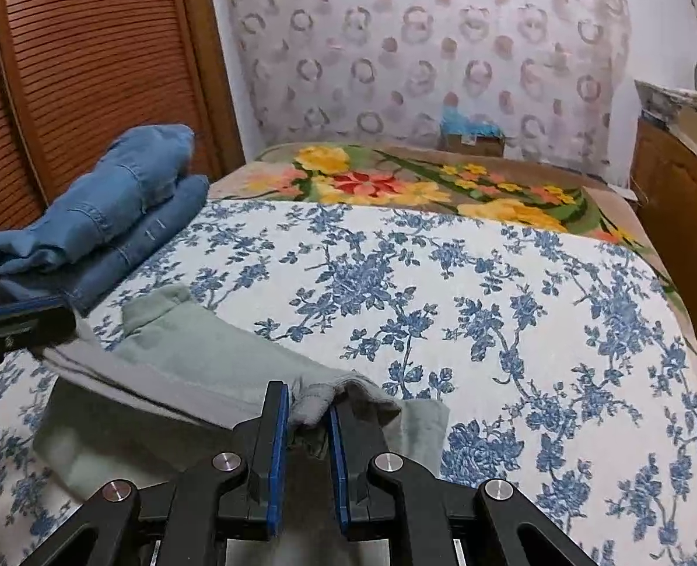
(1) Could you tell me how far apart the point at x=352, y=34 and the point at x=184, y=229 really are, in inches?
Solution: Best guess: 60 inches.
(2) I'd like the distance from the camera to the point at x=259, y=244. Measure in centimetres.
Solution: I'd estimate 33 centimetres.
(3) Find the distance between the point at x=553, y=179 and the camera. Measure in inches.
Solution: Roughly 41 inches from the viewpoint.
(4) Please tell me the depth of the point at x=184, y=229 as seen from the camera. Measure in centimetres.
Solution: Close to 37 centimetres.
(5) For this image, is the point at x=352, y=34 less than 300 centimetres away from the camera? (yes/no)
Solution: yes
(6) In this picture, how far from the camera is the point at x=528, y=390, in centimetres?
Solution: Looks like 19 centimetres.
